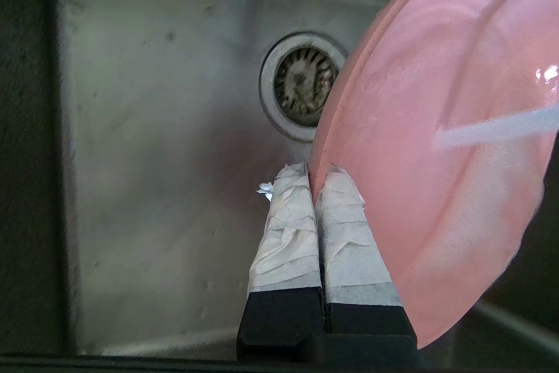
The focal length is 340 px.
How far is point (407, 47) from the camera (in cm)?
14.4
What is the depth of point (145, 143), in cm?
33.5
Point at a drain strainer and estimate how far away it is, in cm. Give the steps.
Location: (305, 60)
Edge pixels: (277, 128), (315, 34)
Apparent span = √((315 − 277)² + (128 − 34)²) = 101 px
Real span ≈ 11.9 cm
Distance = focal length × real span ÷ apparent span = 340 × 11.9 ÷ 101 = 40.1 cm
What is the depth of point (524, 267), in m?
0.395
